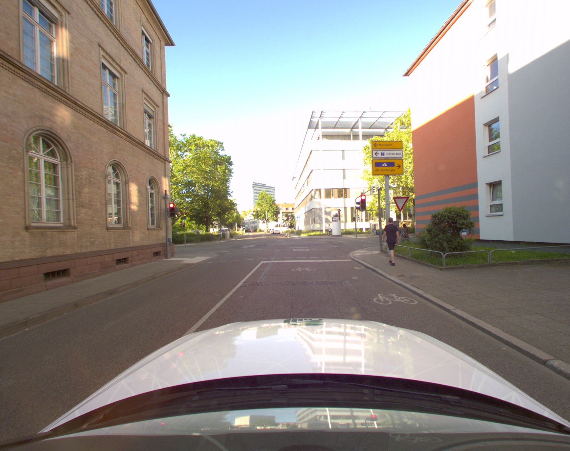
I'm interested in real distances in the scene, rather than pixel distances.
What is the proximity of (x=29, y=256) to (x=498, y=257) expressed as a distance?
13.9 meters

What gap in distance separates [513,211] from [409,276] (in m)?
6.83

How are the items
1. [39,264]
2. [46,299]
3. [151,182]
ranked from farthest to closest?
[151,182] → [39,264] → [46,299]

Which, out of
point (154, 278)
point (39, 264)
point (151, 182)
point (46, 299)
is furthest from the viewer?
point (151, 182)

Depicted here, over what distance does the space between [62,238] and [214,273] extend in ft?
15.2

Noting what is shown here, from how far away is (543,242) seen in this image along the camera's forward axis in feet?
28.0

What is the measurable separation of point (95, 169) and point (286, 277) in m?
8.12

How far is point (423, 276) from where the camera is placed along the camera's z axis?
6587 mm

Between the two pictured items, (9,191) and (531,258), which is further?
(531,258)

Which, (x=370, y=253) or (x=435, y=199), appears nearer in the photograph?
(x=370, y=253)

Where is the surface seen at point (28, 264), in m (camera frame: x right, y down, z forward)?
(-6.69, 1.03, 6.74)

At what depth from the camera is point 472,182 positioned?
37.9 feet

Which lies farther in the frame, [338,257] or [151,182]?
[151,182]

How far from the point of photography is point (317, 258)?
12.1 meters

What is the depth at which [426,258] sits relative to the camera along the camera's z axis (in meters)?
8.55

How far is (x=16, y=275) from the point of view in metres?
6.44

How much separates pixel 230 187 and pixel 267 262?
31505 mm

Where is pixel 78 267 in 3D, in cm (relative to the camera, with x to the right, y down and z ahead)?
(-674, 137, 834)

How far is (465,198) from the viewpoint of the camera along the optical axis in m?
12.0

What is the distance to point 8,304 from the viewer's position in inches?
233

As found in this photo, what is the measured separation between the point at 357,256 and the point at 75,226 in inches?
443

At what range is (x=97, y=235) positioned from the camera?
30.6 feet

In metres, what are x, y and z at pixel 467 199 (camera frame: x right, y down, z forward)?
(9.56, -1.32, 11.91)
